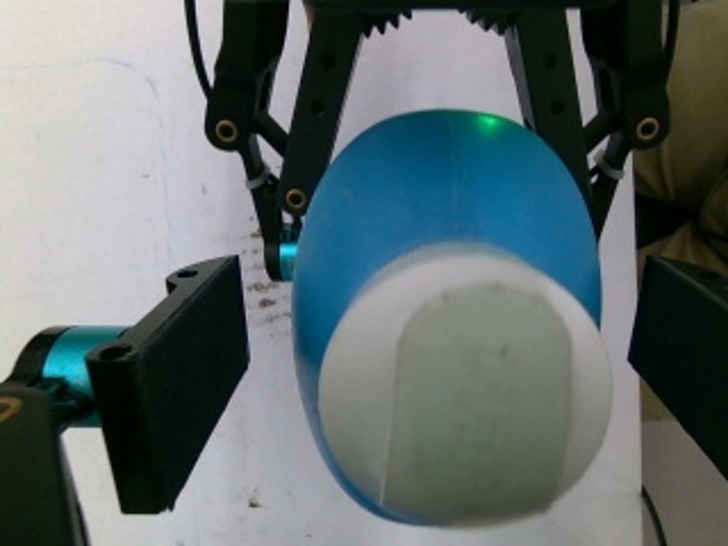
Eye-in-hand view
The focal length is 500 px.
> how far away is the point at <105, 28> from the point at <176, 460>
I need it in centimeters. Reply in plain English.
Going straight from the point at <176, 460> to the point at <105, 28> covers 33.5 centimeters.
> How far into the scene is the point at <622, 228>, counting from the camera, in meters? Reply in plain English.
The point at <622, 228> lies at roughly 0.305 meters from the camera.
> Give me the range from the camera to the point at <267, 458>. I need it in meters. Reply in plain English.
From the lens, the point at <267, 458> is about 0.332 meters away.
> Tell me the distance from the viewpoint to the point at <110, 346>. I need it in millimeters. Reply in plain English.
The range from the camera to the point at <110, 346> is 74 millimeters.
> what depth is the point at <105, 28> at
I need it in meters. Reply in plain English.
From the lens, the point at <105, 28> is about 0.324 meters away.
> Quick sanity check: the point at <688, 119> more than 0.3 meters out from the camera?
Yes
